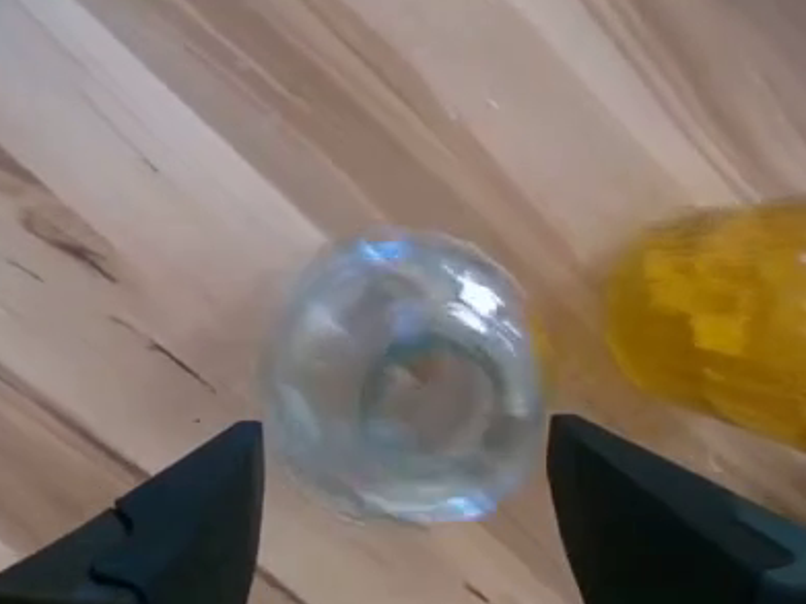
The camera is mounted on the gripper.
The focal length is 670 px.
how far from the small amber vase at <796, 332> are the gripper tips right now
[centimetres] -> 9.1 centimetres
